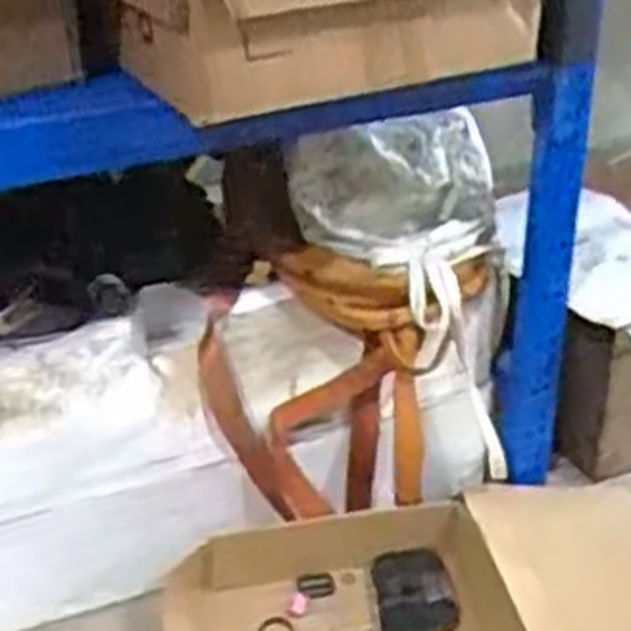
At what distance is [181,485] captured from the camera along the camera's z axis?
1119mm

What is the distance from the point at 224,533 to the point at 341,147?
40.6 centimetres

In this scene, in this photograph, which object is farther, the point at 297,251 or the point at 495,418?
the point at 495,418

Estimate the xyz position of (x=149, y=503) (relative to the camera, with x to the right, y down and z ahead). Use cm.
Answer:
(-16.2, 18.3, 111.2)

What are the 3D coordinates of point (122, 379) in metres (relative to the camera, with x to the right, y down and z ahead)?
(-0.182, 0.061, 1.083)

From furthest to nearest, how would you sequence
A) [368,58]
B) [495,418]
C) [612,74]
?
1. [612,74]
2. [495,418]
3. [368,58]

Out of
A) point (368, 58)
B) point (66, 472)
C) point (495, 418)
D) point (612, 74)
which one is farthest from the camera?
point (612, 74)

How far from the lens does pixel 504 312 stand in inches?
48.71

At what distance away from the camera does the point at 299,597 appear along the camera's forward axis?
45.92 inches

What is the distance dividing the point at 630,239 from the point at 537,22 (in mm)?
456

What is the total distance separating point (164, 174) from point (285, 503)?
0.394 meters

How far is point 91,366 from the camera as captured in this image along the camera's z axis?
107.2cm

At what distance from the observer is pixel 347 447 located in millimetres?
1185

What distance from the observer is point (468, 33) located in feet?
2.981

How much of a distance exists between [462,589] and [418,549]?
0.060 m

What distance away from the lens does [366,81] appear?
2.840 ft

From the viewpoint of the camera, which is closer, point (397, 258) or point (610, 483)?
point (397, 258)

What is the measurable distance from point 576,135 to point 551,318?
219 millimetres

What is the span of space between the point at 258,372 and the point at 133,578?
0.246m

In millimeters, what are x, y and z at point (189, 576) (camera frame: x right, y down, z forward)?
(-130, 270, 1174)

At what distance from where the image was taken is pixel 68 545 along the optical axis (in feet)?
3.623

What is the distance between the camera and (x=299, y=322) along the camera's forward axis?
1.132 meters
